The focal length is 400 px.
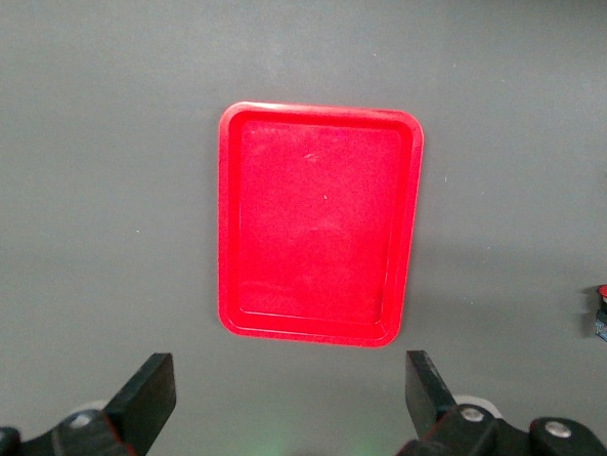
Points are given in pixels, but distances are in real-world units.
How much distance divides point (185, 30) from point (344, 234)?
34.6 cm

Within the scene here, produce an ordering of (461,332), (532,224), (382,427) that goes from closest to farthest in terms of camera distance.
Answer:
(532,224)
(461,332)
(382,427)

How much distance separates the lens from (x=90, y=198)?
1.950ft

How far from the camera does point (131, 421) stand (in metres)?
0.119

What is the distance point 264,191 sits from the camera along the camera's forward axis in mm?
564

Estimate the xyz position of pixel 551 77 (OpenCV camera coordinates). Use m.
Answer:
(0.317, -0.193, 0.493)

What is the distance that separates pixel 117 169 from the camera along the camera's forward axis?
0.579m

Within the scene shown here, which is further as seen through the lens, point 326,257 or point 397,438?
point 397,438

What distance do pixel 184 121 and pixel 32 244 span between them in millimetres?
316

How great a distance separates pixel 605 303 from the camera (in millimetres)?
538

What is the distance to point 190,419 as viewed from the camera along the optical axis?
673 millimetres

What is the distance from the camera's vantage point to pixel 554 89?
1.626ft

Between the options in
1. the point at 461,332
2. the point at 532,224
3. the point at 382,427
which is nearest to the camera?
the point at 532,224

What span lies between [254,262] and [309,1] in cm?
36.0

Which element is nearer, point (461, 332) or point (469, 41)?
point (469, 41)

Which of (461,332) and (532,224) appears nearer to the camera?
(532,224)

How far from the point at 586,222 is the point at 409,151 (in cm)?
26.9

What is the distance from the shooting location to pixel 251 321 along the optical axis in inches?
23.69

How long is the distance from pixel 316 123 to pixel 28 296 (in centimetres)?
53.5

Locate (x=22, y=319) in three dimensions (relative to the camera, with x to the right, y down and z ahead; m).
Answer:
(-0.459, 0.149, 0.657)

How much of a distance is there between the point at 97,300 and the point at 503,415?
0.669 metres

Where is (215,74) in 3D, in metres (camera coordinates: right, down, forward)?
(-0.118, -0.206, 0.534)

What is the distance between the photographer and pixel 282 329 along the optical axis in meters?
0.592
